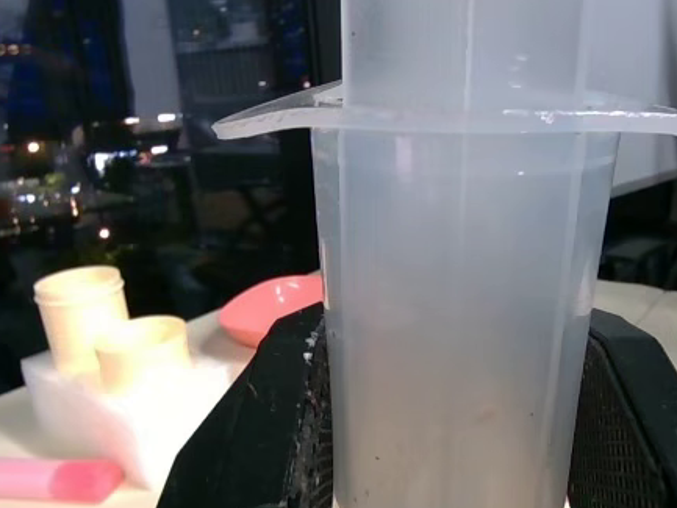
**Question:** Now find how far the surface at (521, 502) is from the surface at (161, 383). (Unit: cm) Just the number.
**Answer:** 37.8

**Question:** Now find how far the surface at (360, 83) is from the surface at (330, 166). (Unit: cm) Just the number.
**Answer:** 1.0

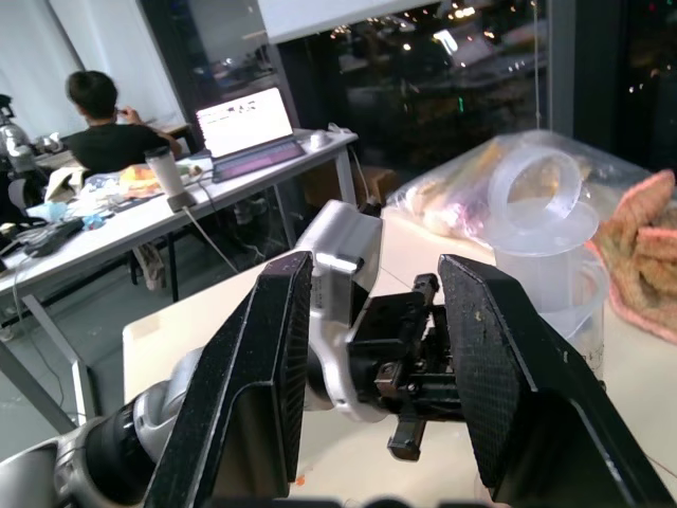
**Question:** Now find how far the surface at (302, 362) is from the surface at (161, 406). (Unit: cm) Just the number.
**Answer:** 21.9

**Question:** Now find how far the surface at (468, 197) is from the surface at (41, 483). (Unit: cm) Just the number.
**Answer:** 58.6

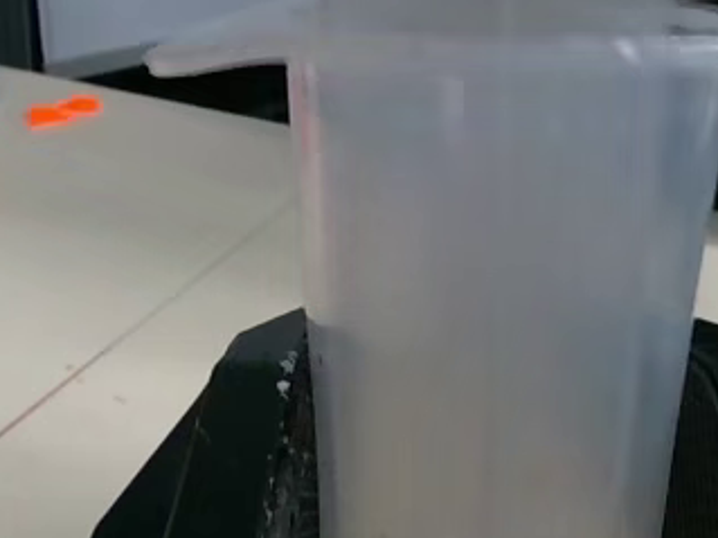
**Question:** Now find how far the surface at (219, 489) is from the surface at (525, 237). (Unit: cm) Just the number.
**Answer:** 3.1

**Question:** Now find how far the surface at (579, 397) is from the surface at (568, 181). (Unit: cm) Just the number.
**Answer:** 1.8

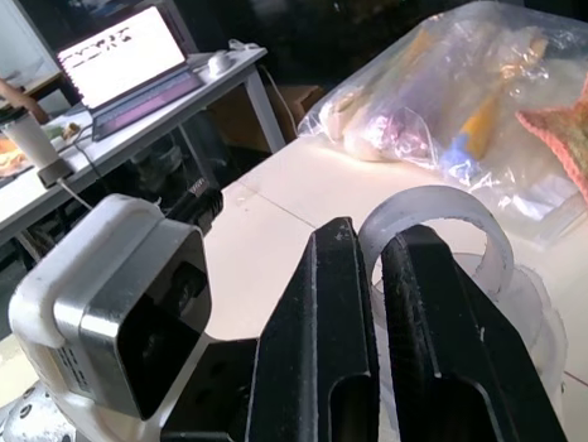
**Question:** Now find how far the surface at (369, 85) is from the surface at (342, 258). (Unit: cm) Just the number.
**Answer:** 60.1

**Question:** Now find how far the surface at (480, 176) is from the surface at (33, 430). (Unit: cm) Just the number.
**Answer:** 41.9

